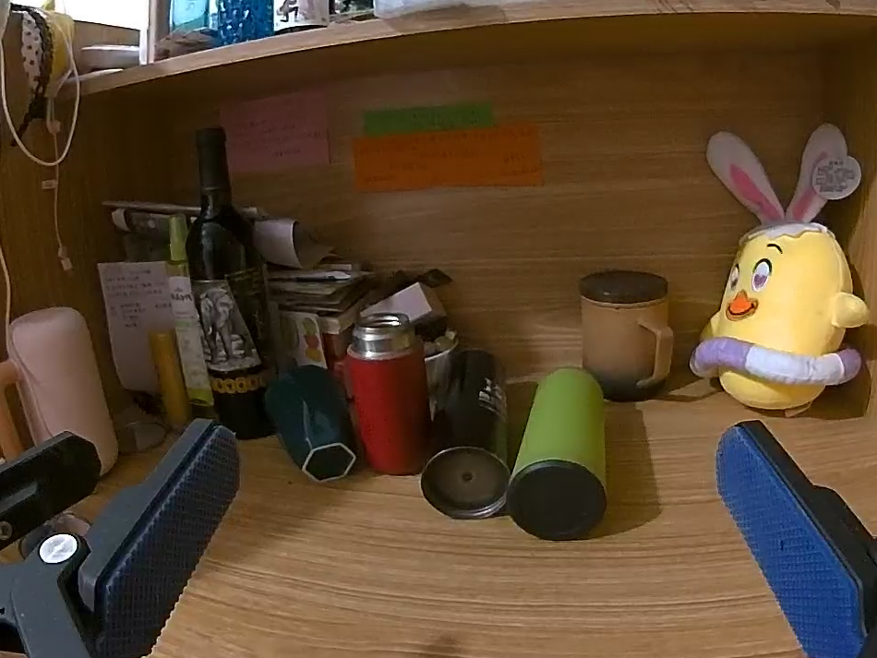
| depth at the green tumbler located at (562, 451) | 35.7 centimetres |
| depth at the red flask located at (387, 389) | 42.7 centimetres |
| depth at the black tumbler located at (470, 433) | 40.0 centimetres |
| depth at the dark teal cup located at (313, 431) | 43.3 centimetres |
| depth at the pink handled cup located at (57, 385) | 37.7 centimetres |
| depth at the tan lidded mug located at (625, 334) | 52.6 centimetres |
